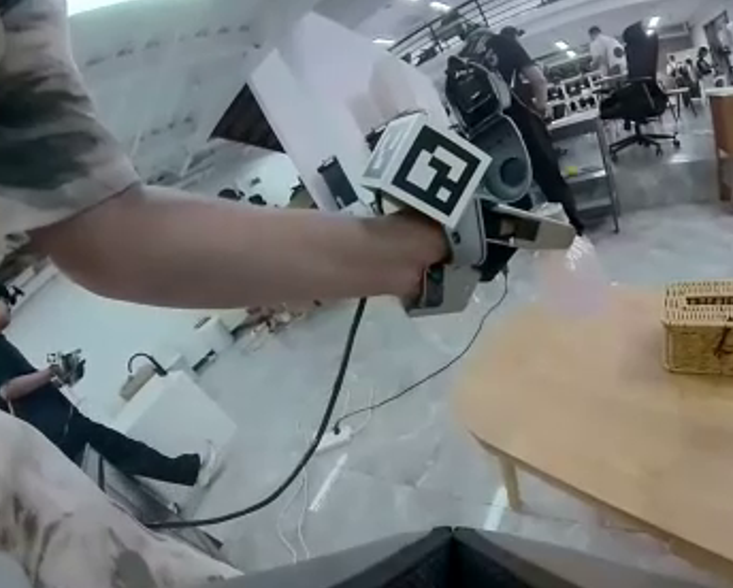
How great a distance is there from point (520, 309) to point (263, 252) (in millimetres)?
702

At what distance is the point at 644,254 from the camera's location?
1.491 m

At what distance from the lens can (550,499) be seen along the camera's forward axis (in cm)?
71.0

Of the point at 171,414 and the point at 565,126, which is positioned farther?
the point at 171,414

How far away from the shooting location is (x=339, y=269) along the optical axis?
0.276 m

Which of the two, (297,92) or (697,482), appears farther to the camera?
(297,92)

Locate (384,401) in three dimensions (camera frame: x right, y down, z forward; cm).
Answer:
(8.2, 55.8, 164.0)

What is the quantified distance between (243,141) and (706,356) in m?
6.018

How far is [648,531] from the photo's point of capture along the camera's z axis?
0.764 ft

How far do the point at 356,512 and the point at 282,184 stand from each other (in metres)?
6.360

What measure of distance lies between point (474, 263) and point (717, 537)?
1.366 feet

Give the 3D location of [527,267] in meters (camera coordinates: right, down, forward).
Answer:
(1.090, -0.225, 2.089)

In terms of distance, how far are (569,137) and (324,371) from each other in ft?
7.671

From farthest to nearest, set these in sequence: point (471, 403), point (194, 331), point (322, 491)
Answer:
point (194, 331) > point (322, 491) > point (471, 403)

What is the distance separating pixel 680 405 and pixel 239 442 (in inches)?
99.63

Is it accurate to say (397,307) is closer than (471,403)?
No

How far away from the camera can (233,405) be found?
2.913m

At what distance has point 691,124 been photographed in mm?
2950

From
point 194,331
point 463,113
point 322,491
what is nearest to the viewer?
point 322,491

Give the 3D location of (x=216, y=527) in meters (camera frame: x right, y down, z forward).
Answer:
(-0.928, 1.230, 1.513)

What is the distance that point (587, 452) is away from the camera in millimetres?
354

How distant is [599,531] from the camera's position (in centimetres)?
54.7

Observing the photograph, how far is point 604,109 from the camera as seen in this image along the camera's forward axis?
239.5 centimetres
